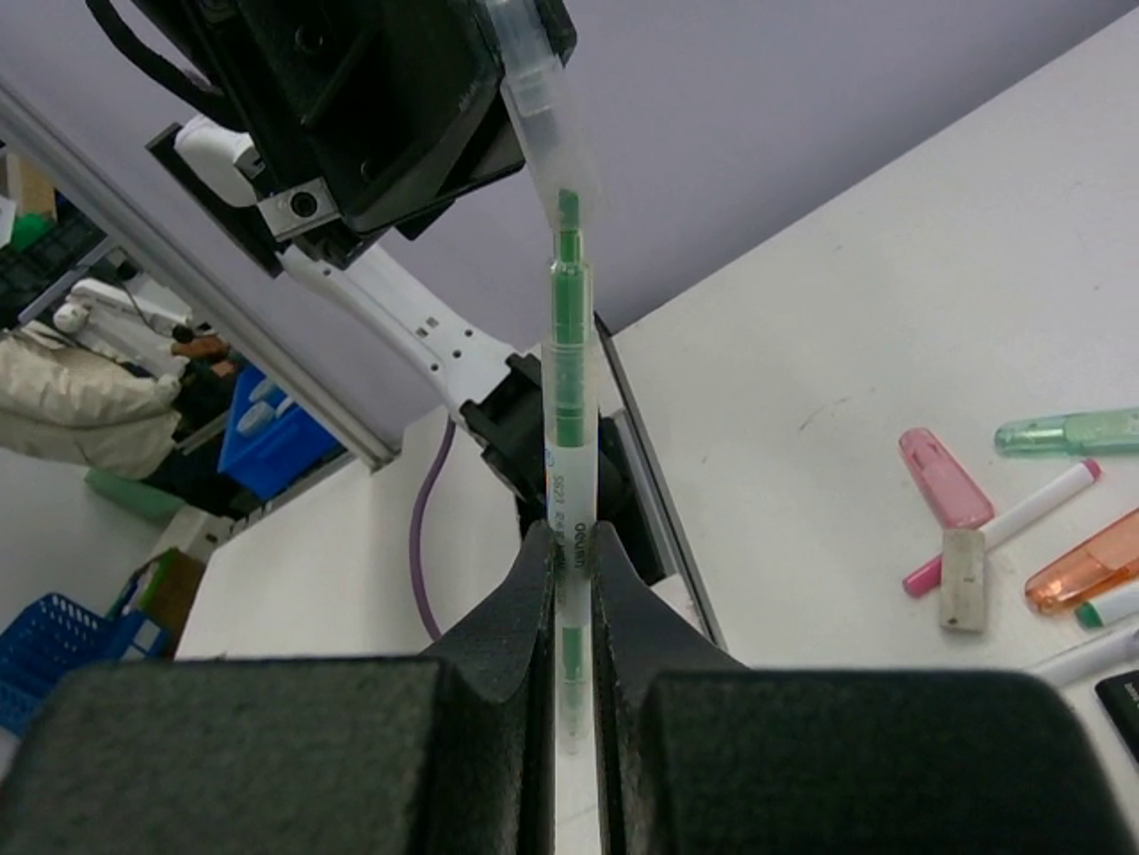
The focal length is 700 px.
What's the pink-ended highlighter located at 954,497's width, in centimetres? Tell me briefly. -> About 2.8 centimeters, judging by the image.
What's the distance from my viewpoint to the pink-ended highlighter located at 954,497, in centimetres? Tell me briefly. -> The depth is 40.6 centimeters.
